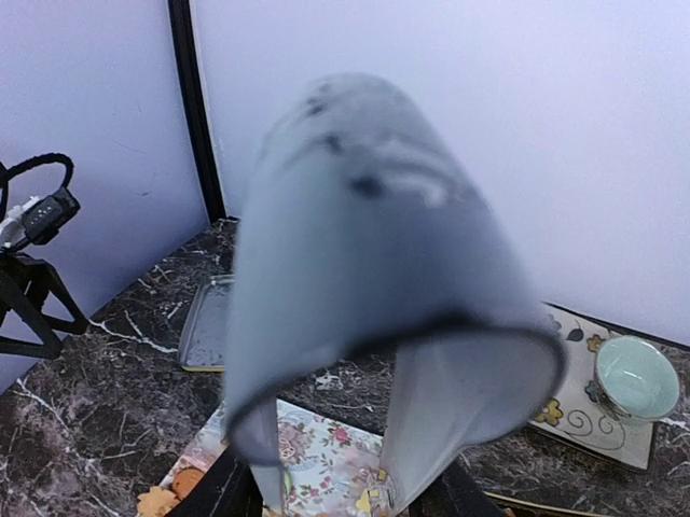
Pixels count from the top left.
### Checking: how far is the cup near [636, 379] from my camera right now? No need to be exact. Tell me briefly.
Maybe 32 centimeters.

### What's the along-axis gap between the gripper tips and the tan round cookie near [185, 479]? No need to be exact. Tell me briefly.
Approx. 12 centimeters.

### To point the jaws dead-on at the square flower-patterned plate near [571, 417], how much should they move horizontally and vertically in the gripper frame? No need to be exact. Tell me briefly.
Move the gripper 27 centimeters right and 22 centimeters down.

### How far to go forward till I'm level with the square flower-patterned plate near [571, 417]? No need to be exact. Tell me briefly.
16 centimeters forward.

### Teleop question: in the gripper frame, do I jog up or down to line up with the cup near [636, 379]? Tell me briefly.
It's down in the gripper's frame.

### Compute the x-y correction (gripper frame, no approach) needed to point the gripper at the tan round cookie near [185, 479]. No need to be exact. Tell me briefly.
Approximately 15 centimeters left and 24 centimeters down.

